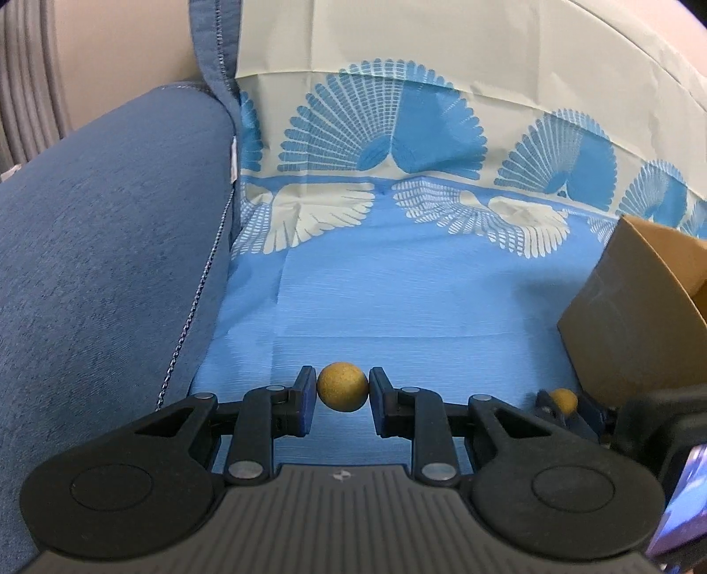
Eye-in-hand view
If I'm looking through this camera, how far away is the small round yellow fruit near (343, 387)?
A. 13 centimeters
B. 7 centimeters
Answer:
A.
Work out how far the blue sofa armrest near (102, 247) is from the camera's viewpoint.
A. 28 centimeters
B. 7 centimeters
C. 4 centimeters
D. 14 centimeters
Answer:
D.
Next: pixel (195, 414) or pixel (586, 210), which is closer to the camera?
A. pixel (195, 414)
B. pixel (586, 210)
Answer:
A.
Verify: pixel (567, 79) has smaller depth from the camera than pixel (175, 274).
A. Yes
B. No
Answer:
B.
Pixel (177, 227) is how far from the camera?
A. 11 centimeters
B. 22 centimeters
Answer:
B.
From the camera, how far is pixel (315, 441)?
A. 41 centimeters
B. 20 centimeters
Answer:
B.
